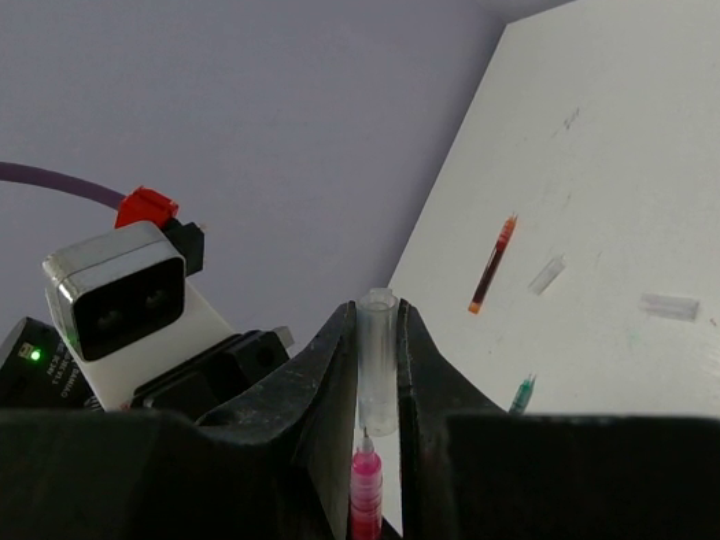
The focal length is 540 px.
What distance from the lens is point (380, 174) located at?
2.608 ft

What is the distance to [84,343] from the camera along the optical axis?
0.655ft

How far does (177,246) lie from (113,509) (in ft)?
0.62

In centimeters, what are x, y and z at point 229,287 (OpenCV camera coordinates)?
(-17.8, 2.3, 75.5)

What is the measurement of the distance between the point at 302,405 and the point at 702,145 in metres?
0.45

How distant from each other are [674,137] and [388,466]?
0.46 meters

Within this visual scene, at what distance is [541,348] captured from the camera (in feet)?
1.61

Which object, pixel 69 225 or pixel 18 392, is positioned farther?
pixel 69 225

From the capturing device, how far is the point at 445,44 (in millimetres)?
788

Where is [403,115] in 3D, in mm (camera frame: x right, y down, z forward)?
(65, -228, 788)

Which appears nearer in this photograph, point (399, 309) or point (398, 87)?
point (399, 309)

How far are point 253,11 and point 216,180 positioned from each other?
0.22 m

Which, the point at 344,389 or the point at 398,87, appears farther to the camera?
the point at 398,87

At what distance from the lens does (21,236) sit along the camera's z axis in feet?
2.17

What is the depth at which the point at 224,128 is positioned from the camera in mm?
713

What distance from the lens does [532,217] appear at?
22.41 inches

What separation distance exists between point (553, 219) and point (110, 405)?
451 millimetres

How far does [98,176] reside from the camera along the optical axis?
0.68 m

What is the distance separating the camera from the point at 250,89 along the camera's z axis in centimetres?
71.4

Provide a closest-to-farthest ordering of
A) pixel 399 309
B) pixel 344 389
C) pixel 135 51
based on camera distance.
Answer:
pixel 344 389, pixel 399 309, pixel 135 51

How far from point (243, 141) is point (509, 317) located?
16.45 inches

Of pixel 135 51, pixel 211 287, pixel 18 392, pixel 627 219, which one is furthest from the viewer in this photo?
pixel 211 287

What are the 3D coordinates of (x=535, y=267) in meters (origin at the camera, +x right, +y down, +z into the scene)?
(0.178, -0.002, 0.536)
